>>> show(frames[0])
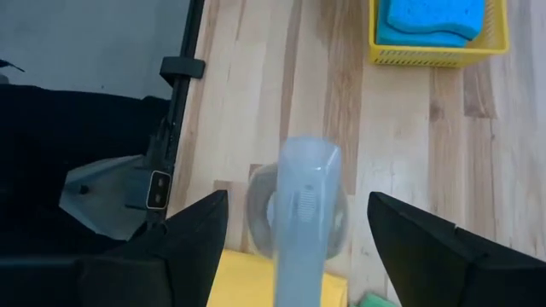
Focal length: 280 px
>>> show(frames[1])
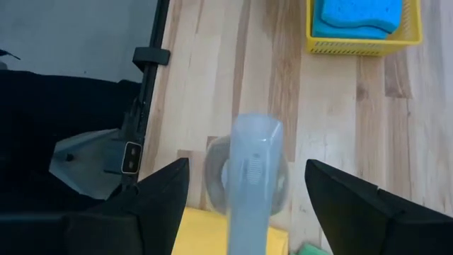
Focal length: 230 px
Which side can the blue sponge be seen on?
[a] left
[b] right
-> [b]
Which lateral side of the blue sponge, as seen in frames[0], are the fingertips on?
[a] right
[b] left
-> [b]
